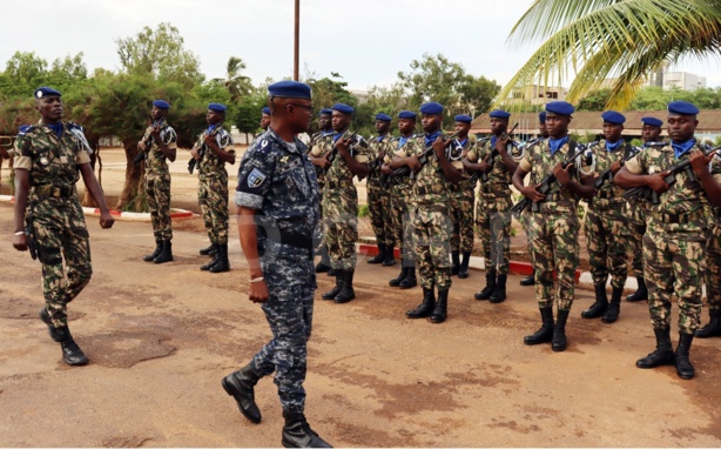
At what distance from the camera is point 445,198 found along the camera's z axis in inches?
242

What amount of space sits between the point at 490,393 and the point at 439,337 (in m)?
1.24

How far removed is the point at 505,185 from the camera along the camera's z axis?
7.37 meters

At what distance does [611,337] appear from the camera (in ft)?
18.7

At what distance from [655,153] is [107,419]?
13.8 ft

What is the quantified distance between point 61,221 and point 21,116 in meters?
11.5

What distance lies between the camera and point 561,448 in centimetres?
363

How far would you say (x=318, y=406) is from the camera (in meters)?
4.19

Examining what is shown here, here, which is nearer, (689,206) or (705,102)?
(689,206)

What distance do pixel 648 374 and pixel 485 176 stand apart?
3162 mm

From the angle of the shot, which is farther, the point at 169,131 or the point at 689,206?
the point at 169,131

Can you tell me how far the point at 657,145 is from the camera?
502 centimetres

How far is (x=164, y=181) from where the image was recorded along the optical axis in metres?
8.67

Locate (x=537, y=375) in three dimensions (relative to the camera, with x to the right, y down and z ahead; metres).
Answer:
(1.27, 1.08, 4.77)

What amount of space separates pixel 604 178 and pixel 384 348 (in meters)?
2.59

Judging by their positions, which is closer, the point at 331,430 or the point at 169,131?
the point at 331,430

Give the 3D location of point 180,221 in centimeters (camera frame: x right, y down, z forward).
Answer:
(-337, -5, 1247)

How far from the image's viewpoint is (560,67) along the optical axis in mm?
7383

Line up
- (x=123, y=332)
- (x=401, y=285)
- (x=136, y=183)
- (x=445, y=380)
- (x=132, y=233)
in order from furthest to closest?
(x=136, y=183), (x=132, y=233), (x=401, y=285), (x=123, y=332), (x=445, y=380)

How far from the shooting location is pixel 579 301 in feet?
22.9

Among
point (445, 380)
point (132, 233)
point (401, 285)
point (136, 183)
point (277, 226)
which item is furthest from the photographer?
point (136, 183)

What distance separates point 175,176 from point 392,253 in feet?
54.1

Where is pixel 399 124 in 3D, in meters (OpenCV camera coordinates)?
(0.42, -1.07, 7.07)
